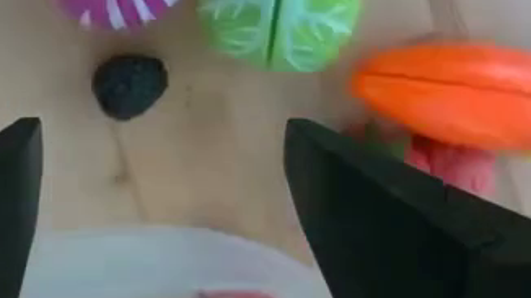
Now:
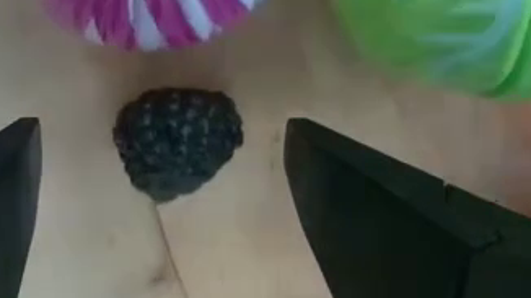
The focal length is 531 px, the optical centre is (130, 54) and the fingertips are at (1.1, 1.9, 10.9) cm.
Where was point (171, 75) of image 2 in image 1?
[128, 44]
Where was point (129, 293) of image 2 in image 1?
[100, 187]
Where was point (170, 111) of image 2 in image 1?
[127, 65]
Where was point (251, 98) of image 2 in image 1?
[173, 60]
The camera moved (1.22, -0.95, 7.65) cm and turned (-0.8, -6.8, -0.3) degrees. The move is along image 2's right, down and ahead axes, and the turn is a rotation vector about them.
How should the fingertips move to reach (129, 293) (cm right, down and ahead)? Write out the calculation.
In image 1: (100, 187)
Lens distortion: small
Without the rotation = (100, 187) rotated by (0.8, 6.8, 0.3) degrees = (162, 179)
Parallax in y = 179 - 293 = -114 px
Pixels from centre = 179 - 54 = 125 px
Depth = (focal length * move down - pixels from centre * move ahead) / parallax = (531 * (-0.95) - 125 * 7.65) / (-114) = (-504.45 - 956.25) / (-114) = -1460.7 / (-114) = 12.8 cm
Right of the camera = (x - centre x) * depth / focal length = (129 - 130) * 12.8 / 531 = 0.0 cm
Down from the camera = (y - centre y) * depth / focal length = (293 - 54) * 12.8 / 531 = 5.8 cm
Offset = (right, down, depth) - fingertips = (0.0, 5.8, 12.8) - (1.1, 1.9, 10.9) = (-1.1, 3.9, 1.9) cm
Between the fingers? no
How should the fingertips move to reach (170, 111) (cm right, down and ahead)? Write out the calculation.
In image 1: (127, 65)
Lens distortion: small
Without the rotation = (127, 65) rotated by (0.8, 6.8, 0.3) degrees = (190, 58)
Parallax in y = 58 - 111 = -53 px
Pixels from centre = 58 - 54 = 4 px
Depth = (focal length * move down - pixels from centre * move ahead) / parallax = (531 * (-0.95) - 4 * 7.65) / (-53) = (-504.45 - 30.6) / (-53) = -535.05 / (-53) = 10.1 cm
Right of the camera = (x - centre x) * depth / focal length = (170 - 130) * 10.1 / 531 = 0.8 cm
Down from the camera = (y - centre y) * depth / focal length = (111 - 54) * 10.1 / 531 = 1.1 cm
Offset = (right, down, depth) - fingertips = (0.8, 1.1, 10.1) - (1.1, 1.9, 10.9) = (-0.3, -0.8, -0.8) cm
Between the fingers? yes
